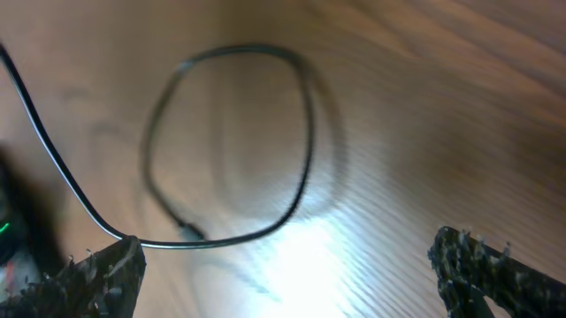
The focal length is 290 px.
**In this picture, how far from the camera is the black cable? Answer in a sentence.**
I'd estimate 199 mm.

